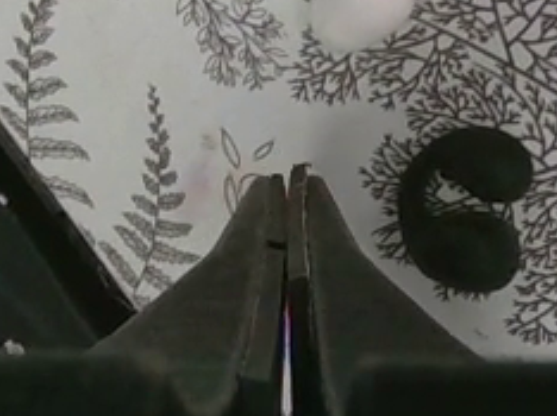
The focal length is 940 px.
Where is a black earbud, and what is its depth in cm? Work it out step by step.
Pixel: (465, 248)
Edges: (449, 286), (474, 127)
Size in the image = √((474 − 449)² + (286 − 127)²) = 161 px
Physical size ≈ 2.6 cm
Distance from the camera = focal length × physical size / size in the image = 940 × 2.6 / 161 = 15.2 cm
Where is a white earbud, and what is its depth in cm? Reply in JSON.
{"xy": [363, 3], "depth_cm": 14.8}
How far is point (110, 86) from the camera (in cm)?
18.2
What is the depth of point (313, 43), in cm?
16.6
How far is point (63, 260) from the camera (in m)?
0.197
